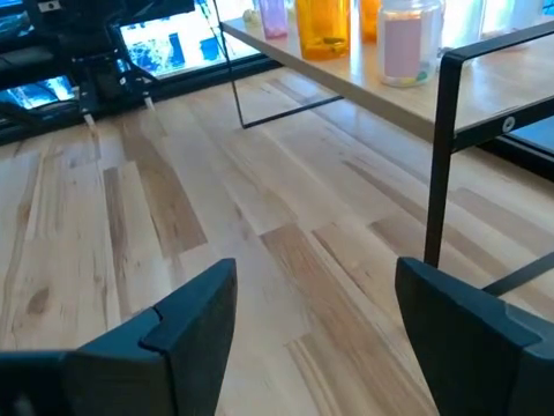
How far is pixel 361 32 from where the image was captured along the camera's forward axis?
0.316 meters

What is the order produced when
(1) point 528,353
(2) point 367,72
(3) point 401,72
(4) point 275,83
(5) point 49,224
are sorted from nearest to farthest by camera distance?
(1) point 528,353 → (3) point 401,72 → (2) point 367,72 → (5) point 49,224 → (4) point 275,83

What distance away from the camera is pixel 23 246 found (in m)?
0.394

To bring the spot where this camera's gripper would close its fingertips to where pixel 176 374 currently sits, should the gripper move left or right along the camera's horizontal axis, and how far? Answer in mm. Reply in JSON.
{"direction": "left", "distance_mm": 30}

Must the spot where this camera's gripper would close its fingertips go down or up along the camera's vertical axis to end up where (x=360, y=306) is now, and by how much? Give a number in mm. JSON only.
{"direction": "down", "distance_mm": 54}

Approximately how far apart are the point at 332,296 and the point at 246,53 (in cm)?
63.9

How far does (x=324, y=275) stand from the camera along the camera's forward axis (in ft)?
0.996

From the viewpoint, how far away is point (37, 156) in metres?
0.576

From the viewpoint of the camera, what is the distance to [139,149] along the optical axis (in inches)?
21.42

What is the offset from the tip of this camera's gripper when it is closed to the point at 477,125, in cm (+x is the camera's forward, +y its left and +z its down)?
(5.7, -7.7, -5.6)

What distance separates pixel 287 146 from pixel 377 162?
0.121 m

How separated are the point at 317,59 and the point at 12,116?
0.577 meters

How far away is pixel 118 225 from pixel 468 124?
1.146 feet

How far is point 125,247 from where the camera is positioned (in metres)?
0.367

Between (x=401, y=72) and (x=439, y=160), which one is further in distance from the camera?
(x=401, y=72)

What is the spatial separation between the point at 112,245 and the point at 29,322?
0.313 feet

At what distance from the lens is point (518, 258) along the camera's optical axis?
288 millimetres

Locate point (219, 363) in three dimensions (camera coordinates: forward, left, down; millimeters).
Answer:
(86, 13, 36)

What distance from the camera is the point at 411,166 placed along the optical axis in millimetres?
409

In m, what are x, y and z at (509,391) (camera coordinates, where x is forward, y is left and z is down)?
(0.060, -0.038, 0.030)

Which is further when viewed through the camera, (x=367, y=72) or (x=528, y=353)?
(x=367, y=72)

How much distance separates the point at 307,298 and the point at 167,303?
22.1cm

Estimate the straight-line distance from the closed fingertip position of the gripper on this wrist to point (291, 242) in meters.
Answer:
0.232

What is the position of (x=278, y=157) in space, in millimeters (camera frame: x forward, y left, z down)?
(466, -3, -62)

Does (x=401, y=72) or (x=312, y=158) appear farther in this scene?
(x=312, y=158)

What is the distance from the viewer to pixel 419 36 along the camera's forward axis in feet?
0.636

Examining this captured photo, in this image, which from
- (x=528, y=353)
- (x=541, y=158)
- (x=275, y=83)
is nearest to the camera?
(x=528, y=353)
